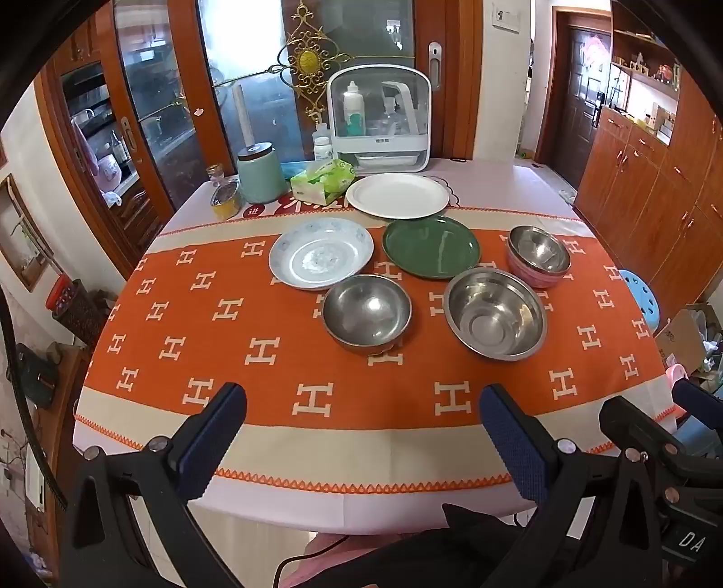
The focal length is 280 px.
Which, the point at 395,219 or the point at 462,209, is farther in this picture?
the point at 462,209

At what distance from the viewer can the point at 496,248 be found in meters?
0.480

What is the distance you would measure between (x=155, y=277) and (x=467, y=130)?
0.939m

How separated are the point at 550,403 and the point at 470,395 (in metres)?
0.121

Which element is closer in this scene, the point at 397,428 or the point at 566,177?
the point at 397,428

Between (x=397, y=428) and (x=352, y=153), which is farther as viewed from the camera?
(x=352, y=153)

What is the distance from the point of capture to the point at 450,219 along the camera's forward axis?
1.665 feet

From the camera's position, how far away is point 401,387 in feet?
1.090

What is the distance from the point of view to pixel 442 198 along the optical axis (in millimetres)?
571

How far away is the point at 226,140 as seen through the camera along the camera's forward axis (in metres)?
0.703

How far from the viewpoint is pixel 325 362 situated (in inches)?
14.18

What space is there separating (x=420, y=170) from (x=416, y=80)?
0.854 feet

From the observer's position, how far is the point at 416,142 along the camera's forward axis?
602mm

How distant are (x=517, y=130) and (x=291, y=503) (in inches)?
41.87

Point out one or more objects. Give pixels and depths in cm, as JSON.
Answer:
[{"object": "white plate", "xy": [398, 195], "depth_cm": 60.9}, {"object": "large steel bowl", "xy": [495, 311], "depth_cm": 38.5}, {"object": "green canister", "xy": [260, 172], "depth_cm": 56.6}, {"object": "jar", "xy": [224, 199], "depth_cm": 58.4}, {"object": "tissue pack", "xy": [323, 180], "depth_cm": 56.5}, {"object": "green plate", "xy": [431, 246], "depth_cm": 48.0}]

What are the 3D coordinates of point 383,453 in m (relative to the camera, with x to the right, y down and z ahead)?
(0.027, 0.166, 0.283)

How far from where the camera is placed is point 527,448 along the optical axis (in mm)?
67

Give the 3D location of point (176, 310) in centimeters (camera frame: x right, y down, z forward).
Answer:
(-33.7, 0.5, 43.4)
